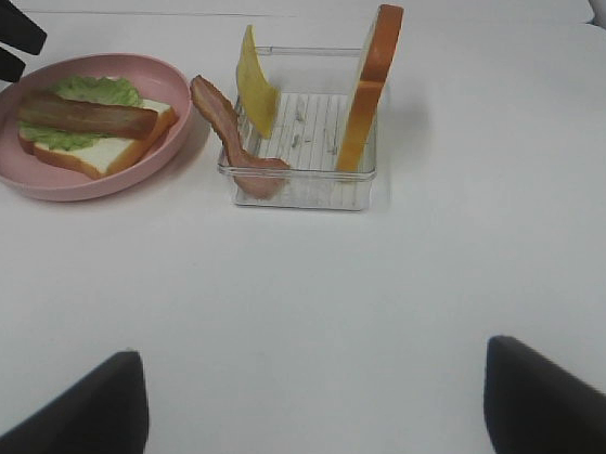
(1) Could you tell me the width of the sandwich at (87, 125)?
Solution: approximately 0.138m
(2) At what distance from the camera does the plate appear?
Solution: approximately 0.583m
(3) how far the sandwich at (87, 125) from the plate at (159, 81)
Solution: approximately 0.107m
